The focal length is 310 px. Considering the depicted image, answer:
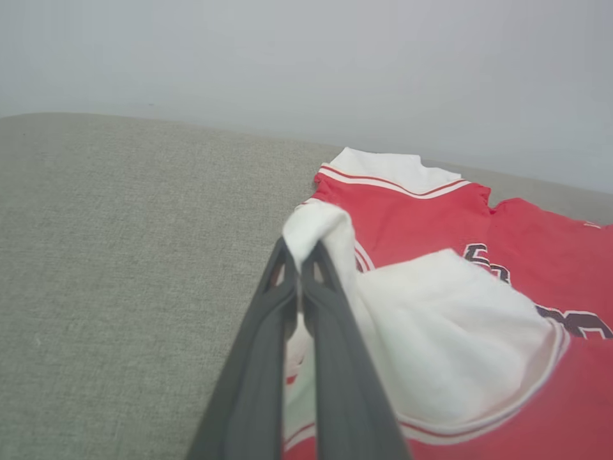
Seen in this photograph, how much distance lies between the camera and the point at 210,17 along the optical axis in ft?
1.372

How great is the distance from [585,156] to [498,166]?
176 millimetres

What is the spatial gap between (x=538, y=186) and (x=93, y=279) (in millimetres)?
511

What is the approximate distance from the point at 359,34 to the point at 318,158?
0.705 feet

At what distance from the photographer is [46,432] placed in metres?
0.153

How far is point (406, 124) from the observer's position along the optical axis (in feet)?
1.742

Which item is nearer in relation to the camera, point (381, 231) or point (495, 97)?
point (381, 231)

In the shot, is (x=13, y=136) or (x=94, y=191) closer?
(x=94, y=191)

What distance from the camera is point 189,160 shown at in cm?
31.9

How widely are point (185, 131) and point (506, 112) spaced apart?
0.513 m

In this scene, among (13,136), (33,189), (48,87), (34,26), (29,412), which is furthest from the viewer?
(48,87)

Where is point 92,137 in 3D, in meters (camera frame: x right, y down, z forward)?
(-0.224, -0.097, 0.324)

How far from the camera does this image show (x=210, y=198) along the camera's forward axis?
28.0cm

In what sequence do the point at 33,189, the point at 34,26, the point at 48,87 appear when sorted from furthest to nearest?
the point at 48,87, the point at 34,26, the point at 33,189

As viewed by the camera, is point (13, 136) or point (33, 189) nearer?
point (33, 189)

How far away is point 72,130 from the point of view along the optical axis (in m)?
0.332

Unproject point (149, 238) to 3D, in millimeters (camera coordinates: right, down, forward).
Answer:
(-119, 6, 239)

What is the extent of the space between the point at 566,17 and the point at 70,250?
65.0 cm

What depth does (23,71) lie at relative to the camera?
0.474 meters

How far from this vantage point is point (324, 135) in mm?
546

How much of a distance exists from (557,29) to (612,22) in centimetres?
8.2

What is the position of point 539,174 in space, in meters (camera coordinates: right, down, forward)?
(0.474, -0.114, 0.612)

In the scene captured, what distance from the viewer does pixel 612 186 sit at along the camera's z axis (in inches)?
25.04
